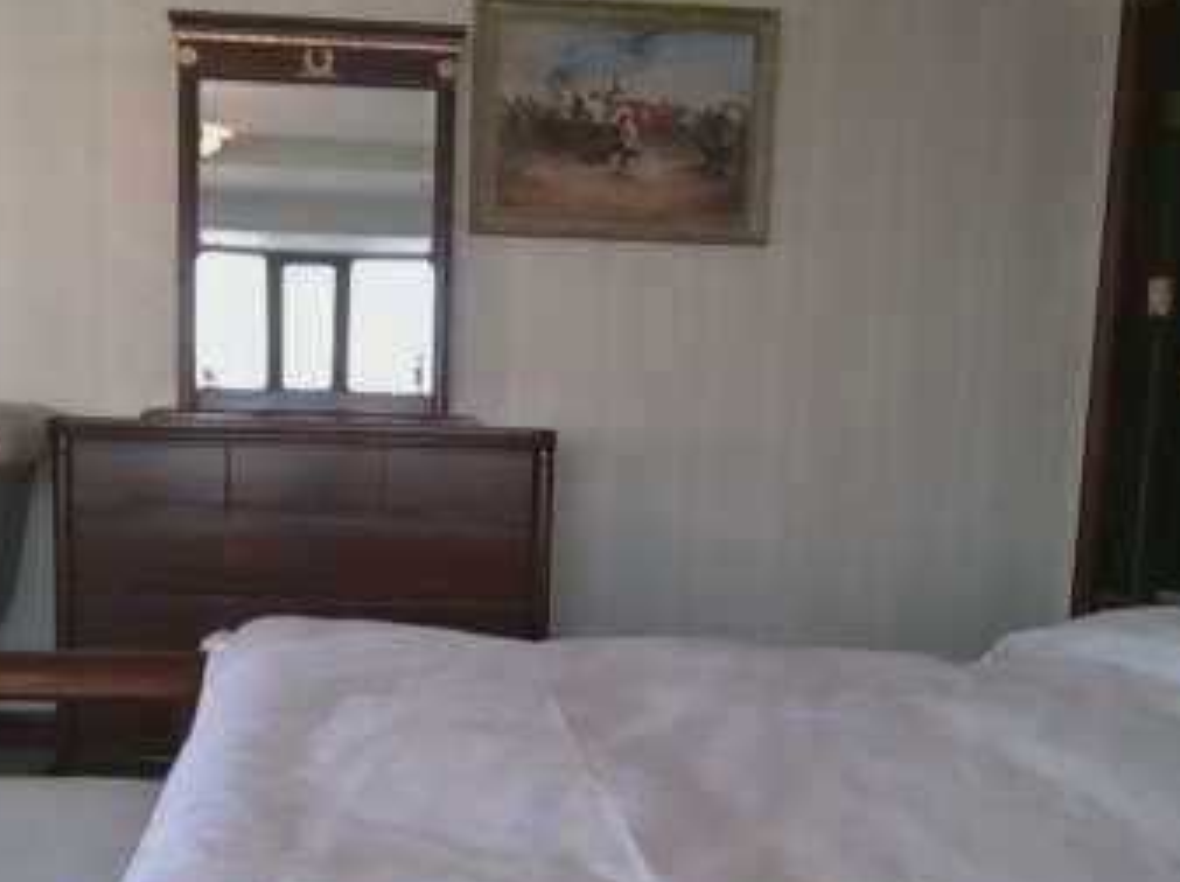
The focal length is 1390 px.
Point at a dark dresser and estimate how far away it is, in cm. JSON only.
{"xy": [197, 523], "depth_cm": 316.1}
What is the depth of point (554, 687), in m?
1.361
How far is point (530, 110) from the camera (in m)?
3.578
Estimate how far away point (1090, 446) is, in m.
3.805
